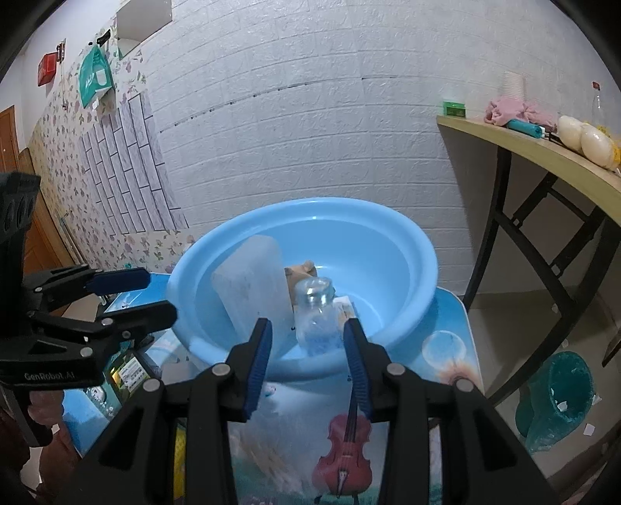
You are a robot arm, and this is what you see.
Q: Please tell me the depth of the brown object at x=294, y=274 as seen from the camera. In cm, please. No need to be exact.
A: 26
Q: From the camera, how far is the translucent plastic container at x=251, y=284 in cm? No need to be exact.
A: 17
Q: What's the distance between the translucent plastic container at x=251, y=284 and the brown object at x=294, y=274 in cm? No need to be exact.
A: 9
